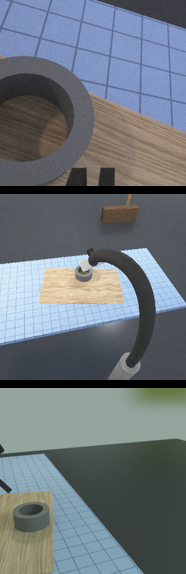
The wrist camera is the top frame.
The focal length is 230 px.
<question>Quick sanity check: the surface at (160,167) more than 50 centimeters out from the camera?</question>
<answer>no</answer>
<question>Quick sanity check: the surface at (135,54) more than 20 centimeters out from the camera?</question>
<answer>yes</answer>
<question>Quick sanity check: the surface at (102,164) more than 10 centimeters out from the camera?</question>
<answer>yes</answer>
